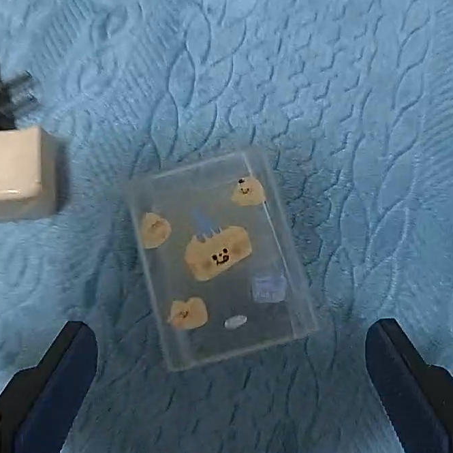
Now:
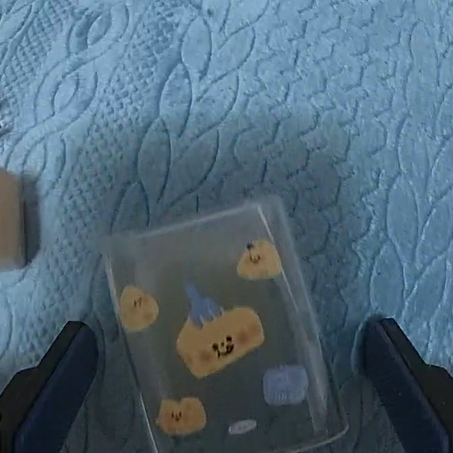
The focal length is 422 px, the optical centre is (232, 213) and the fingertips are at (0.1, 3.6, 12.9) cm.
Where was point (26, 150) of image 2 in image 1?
[56, 120]
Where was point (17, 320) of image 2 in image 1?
[47, 259]
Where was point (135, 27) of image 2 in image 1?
[147, 21]
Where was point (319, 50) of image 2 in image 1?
[299, 39]
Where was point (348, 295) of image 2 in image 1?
[321, 232]
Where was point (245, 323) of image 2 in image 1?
[237, 239]
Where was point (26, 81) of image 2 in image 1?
[55, 64]
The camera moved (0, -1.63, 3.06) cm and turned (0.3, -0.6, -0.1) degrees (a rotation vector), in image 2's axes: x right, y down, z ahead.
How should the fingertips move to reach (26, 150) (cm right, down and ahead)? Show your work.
Match in image 1: (56, 120)
Lens distortion: too large to triangulate
Depth by eye: about 13.2 cm
Right of the camera: about -7.1 cm
Down from the camera: about -2.2 cm
Offset = (right, down, depth) - fingertips = (-7.1, -2.2, 13.2) - (0.1, 3.6, 12.9) = (-7.2, -5.8, 0.3) cm
Between the fingers? no
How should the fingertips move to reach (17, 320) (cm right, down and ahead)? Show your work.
Match in image 1: (47, 259)
Lens distortion: too large to triangulate
Depth by eye: about 12.0 cm
Right of the camera: about -6.9 cm
Down from the camera: about 3.5 cm
Offset = (right, down, depth) - fingertips = (-6.9, 3.5, 12.0) - (0.1, 3.6, 12.9) = (-7.0, -0.1, -0.9) cm
Between the fingers? no
